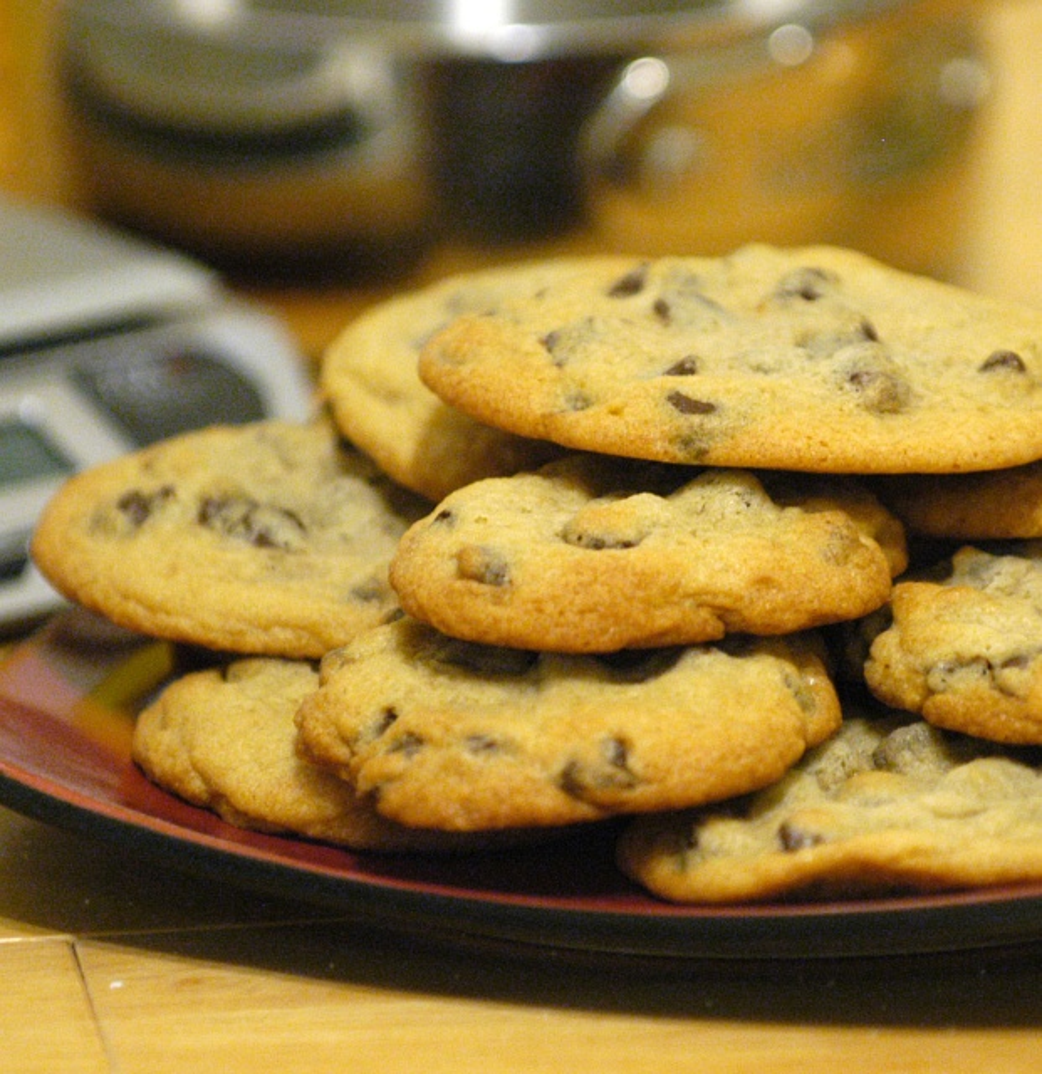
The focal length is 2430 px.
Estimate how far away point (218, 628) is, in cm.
38.4
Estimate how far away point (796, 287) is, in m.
0.388
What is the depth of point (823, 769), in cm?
34.9
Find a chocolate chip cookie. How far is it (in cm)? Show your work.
Pixel: (559, 724)
Opposite edges: (302, 734), (836, 719)
Size in pixels = √((836 − 302)² + (734 − 719)²) = 534 px
Physical size ≈ 7.4 cm
Depth = focal length × physical size / size in pixels = 2430 × 7.4 / 534 = 33.7 cm
